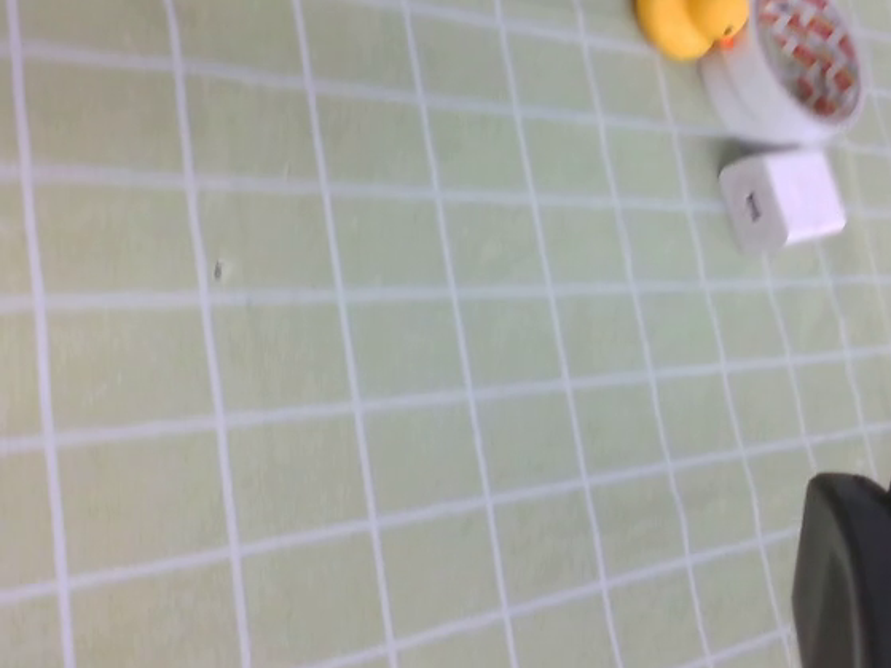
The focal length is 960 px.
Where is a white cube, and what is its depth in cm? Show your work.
Pixel: (781, 195)
Opposite edges: (771, 152), (794, 243)
Size in the image = sqrt((794 - 771)**2 + (243 - 152)**2) = 94 px
Physical size ~ 4.6 cm
Distance = focal length * physical size / size in the image = 960 * 4.6 / 94 = 47.0 cm
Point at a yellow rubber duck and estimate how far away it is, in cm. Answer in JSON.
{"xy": [689, 11], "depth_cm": 46.0}
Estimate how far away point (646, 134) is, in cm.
45.6
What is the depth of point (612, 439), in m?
0.393
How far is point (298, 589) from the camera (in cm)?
29.9
